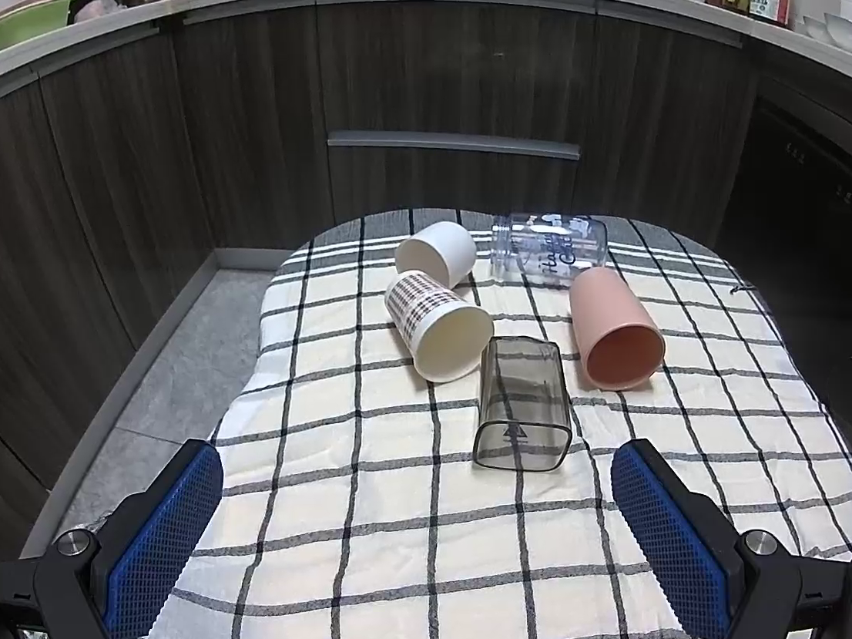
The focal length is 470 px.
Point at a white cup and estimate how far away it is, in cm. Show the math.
Pixel: (445, 333)
Opposite edges: (412, 359), (454, 294)
Span in pixels = √((454 − 412)² + (359 − 294)²) = 77 px
True span ≈ 6.2 cm
Depth = focal length × true span ÷ span in pixels = 470 × 6.2 ÷ 77 = 37.8 cm
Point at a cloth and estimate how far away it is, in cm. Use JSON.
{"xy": [381, 608], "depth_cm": 25.2}
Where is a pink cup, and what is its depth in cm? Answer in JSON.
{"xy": [621, 344], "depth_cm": 39.9}
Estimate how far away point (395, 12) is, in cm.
85.9
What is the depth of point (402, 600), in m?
0.257
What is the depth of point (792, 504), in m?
0.279
